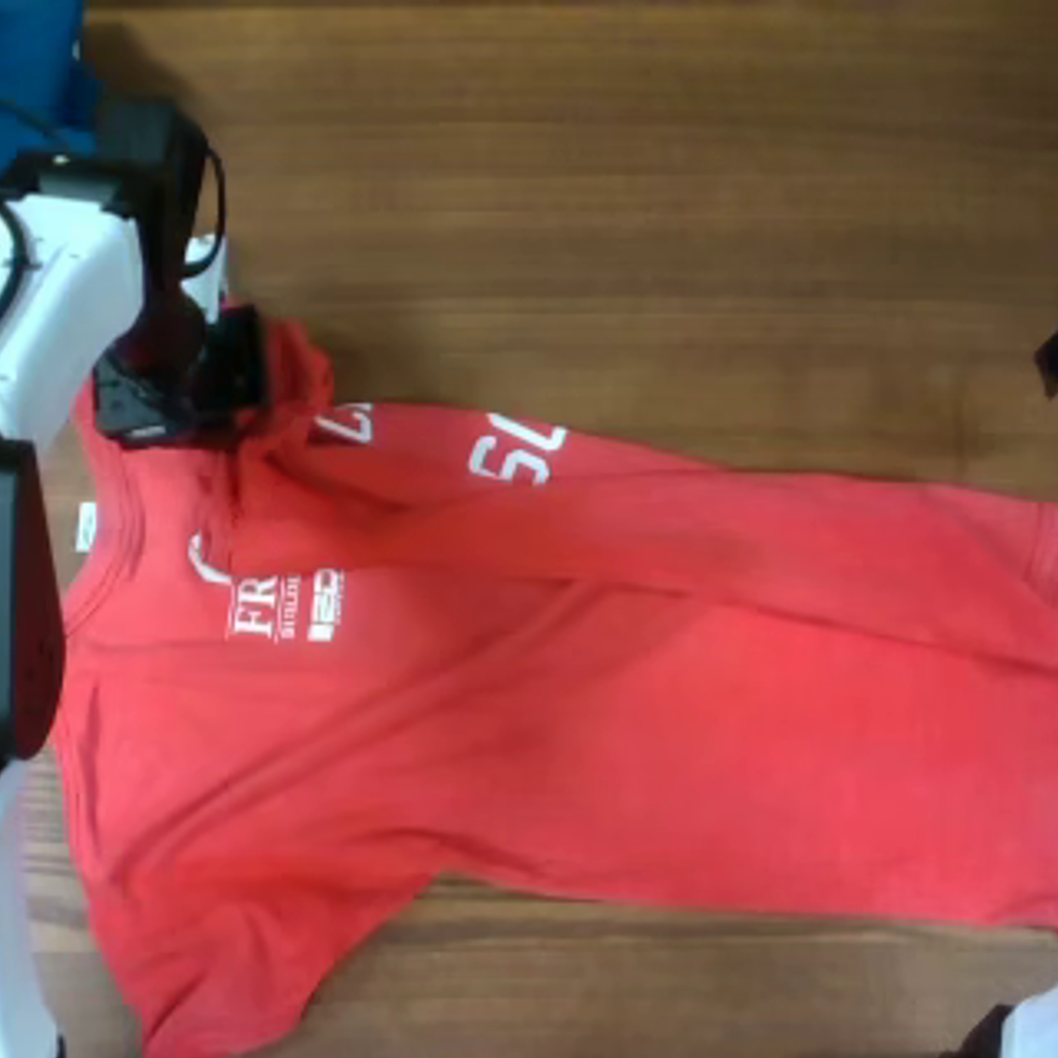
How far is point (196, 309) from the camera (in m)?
0.82
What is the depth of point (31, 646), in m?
0.56
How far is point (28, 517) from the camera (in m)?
0.54
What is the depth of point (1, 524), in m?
0.53
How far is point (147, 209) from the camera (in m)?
0.69
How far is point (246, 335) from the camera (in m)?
0.86
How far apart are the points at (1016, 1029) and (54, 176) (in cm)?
58.5
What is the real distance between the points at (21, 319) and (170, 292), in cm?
14.8
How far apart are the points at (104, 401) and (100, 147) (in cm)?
15.7
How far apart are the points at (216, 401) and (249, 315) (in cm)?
5.5
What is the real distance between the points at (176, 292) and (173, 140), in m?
0.10
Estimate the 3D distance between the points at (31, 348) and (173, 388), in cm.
24.1
